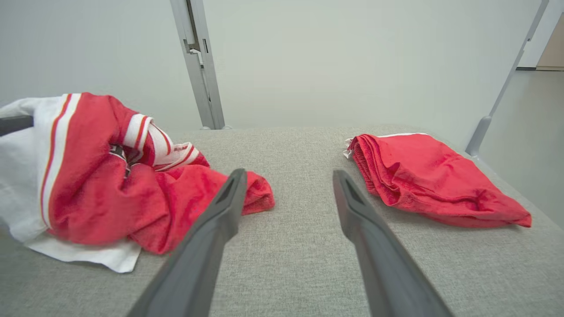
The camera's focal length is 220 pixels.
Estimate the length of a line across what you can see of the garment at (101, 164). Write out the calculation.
Physical size ≈ 16.1 cm
Opposite edges: (52, 256), (131, 110)
Size in pixels = √((131 − 52)² + (256 − 110)²) = 166 px
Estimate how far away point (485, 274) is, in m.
0.18
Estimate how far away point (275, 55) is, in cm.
62.0
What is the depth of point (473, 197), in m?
0.21
